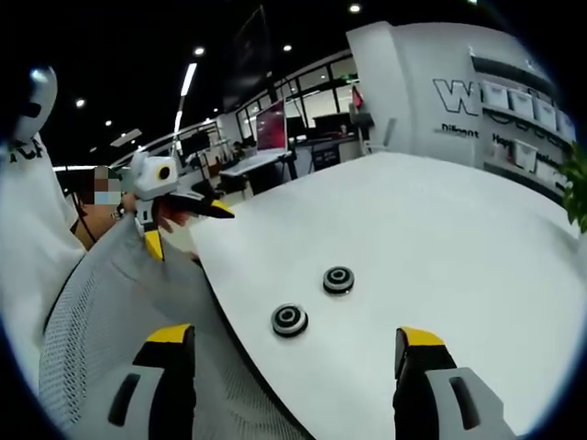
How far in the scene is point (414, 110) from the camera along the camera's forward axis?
132.7 cm

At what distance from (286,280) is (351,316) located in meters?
0.12

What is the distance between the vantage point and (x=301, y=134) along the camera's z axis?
7.629ft

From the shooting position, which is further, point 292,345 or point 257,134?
point 257,134

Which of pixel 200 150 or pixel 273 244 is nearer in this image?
pixel 273 244

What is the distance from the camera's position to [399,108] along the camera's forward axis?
4.772 feet

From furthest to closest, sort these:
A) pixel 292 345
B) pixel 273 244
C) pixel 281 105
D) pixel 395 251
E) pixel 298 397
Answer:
pixel 281 105 → pixel 273 244 → pixel 395 251 → pixel 292 345 → pixel 298 397

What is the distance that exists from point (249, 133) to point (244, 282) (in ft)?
15.56

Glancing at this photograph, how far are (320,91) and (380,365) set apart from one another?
3.66 m

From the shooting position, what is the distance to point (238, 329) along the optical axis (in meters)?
0.23

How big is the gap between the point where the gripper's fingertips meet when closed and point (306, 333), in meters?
0.10

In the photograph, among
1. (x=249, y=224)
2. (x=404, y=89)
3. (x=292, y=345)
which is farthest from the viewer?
(x=404, y=89)

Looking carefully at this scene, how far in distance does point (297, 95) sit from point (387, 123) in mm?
2244

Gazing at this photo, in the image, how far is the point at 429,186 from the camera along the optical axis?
0.48 metres

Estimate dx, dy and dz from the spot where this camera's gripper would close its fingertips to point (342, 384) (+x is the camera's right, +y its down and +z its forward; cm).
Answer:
(4.3, 8.9, 2.1)

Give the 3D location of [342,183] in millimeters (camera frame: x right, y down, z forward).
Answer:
(155, -163, 615)

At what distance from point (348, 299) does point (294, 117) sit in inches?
99.89

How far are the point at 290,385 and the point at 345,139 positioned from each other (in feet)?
7.51

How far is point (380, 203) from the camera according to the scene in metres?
0.44

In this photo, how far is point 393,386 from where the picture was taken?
5.01 inches

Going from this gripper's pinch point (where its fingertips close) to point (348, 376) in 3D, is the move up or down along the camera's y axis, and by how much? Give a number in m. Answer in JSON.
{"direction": "down", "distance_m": 0.083}

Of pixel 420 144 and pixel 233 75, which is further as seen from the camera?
pixel 233 75

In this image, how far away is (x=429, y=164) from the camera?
670mm

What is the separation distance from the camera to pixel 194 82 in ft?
7.86

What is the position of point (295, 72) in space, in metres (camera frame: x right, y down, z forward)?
(0.002, -3.090, 2.800)

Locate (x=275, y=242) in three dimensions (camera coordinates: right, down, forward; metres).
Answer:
(-0.041, 0.019, 0.392)

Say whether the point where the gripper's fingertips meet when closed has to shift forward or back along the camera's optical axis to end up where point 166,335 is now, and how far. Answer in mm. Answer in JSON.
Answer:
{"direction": "back", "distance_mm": 45}
